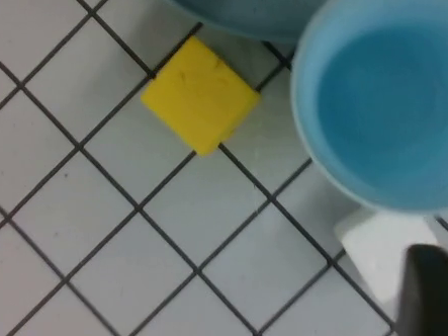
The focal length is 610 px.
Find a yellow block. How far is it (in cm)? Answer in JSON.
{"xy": [199, 97], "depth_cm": 26.7}
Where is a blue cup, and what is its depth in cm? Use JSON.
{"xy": [416, 79], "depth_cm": 27.8}
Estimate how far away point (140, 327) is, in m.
0.300
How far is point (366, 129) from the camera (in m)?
0.281
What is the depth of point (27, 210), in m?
0.307
